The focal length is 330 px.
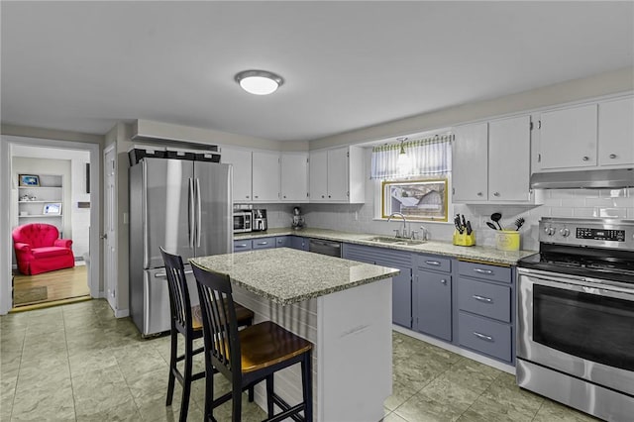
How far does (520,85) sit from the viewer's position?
2691 mm

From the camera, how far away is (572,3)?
1.61 meters

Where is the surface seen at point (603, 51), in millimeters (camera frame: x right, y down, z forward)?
(1815, -1012, 2100)

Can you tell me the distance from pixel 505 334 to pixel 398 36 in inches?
93.8

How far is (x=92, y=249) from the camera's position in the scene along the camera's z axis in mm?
4684

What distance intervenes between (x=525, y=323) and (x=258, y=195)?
3.56 m

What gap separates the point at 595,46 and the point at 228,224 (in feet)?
11.5

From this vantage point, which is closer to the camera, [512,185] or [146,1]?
[146,1]

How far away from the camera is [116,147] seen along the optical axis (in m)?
3.87

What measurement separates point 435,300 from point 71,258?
679 cm

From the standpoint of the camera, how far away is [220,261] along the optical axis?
7.82 feet

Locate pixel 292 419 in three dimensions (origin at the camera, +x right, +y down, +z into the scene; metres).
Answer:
(-0.14, 1.21, 1.92)

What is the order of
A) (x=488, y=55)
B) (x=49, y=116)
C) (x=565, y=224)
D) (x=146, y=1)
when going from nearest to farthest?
(x=146, y=1) → (x=488, y=55) → (x=565, y=224) → (x=49, y=116)

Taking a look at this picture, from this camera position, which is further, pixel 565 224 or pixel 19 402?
pixel 565 224

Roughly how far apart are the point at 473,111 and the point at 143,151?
134 inches

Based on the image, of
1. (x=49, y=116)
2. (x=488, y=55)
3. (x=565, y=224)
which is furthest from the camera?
(x=49, y=116)

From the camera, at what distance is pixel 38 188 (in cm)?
694

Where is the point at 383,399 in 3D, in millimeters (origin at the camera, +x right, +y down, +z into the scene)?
(418, 1179, 2072)

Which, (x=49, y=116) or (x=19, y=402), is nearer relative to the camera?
(x=19, y=402)

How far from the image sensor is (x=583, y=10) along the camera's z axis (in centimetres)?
167

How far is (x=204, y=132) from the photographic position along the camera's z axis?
427 centimetres

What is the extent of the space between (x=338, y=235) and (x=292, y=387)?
8.29 feet

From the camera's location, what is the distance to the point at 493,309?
2732 millimetres
